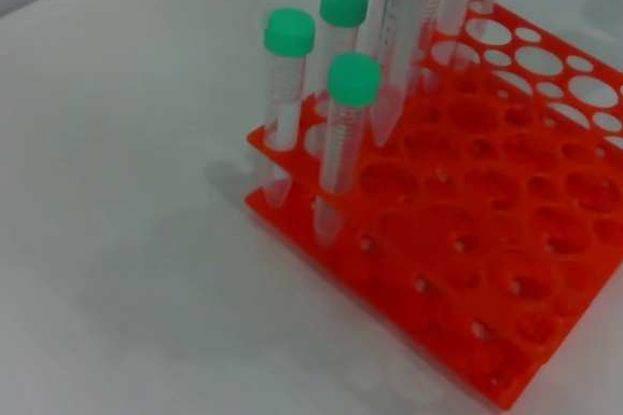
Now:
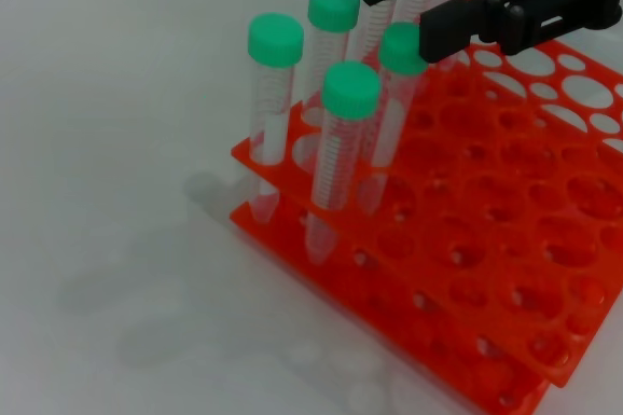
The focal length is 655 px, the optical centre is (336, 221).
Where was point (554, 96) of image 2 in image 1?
[560, 95]
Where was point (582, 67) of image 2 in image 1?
[589, 68]
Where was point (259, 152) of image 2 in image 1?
[272, 139]
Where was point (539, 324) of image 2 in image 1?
[528, 307]
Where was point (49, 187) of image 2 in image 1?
[78, 167]
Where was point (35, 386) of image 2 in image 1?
[58, 347]
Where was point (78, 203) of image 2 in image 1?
[104, 183]
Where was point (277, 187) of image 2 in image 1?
[289, 171]
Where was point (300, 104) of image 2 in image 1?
[312, 95]
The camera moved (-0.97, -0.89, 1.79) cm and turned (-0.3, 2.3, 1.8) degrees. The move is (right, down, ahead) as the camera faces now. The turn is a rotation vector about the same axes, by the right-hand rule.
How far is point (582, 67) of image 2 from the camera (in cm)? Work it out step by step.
Match in image 1: (589, 68)
Lens distortion: small
Without the rotation = (589, 68) rotated by (0.3, -2.3, -1.8) degrees = (555, 59)
Shift in x = 555 - 582 = -27 px
Pixels from centre = 555 - 336 = 219 px
Depth = (focal length * move right - pixels from centre * move ahead) / shift = (655 * (-0.97) - 219 * 1.79) / (-27) = (-635.35 - 392.01) / (-27) = -1027.36 / (-27) = 38.1 cm
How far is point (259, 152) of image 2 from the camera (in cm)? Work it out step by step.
Match in image 1: (272, 139)
Lens distortion: small
Without the rotation = (272, 139) rotated by (0.3, -2.3, -1.8) degrees = (243, 138)
Shift in x = 243 - 259 = -16 px
Pixels from centre = 243 - 336 = -93 px
Depth = (focal length * move right - pixels from centre * move ahead) / shift = (655 * (-0.97) - (-93) * 1.79) / (-16) = (-635.35 - (-166.47)) / (-16) = -468.88 / (-16) = 29.3 cm
